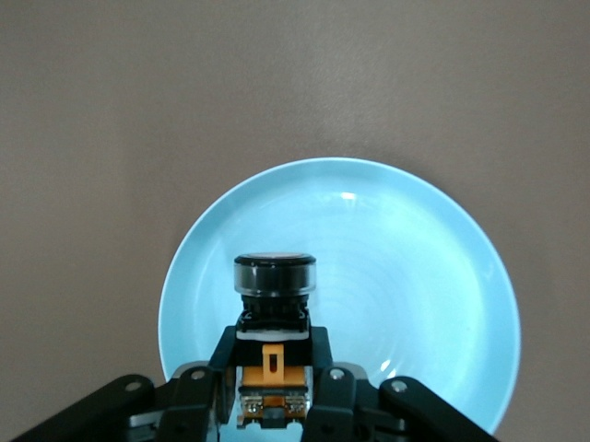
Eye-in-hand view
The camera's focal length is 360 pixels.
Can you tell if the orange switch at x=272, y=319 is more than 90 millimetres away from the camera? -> Yes
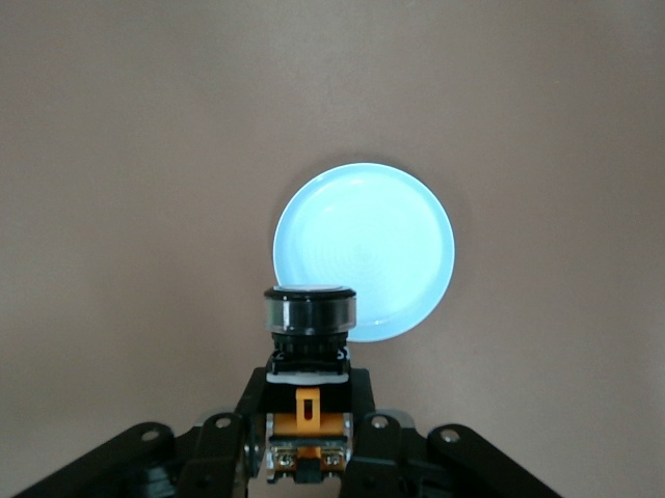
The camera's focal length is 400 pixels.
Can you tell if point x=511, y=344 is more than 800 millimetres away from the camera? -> No
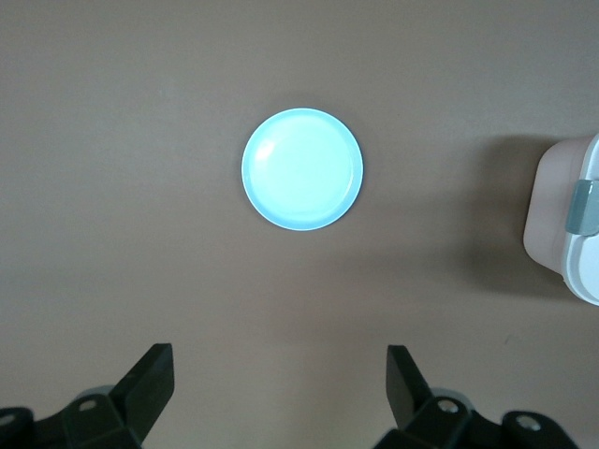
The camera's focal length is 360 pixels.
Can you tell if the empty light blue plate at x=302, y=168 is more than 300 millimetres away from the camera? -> Yes
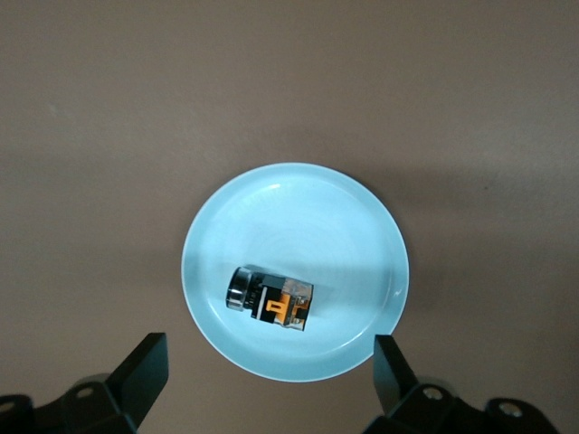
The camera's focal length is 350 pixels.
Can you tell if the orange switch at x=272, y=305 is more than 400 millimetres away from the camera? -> No
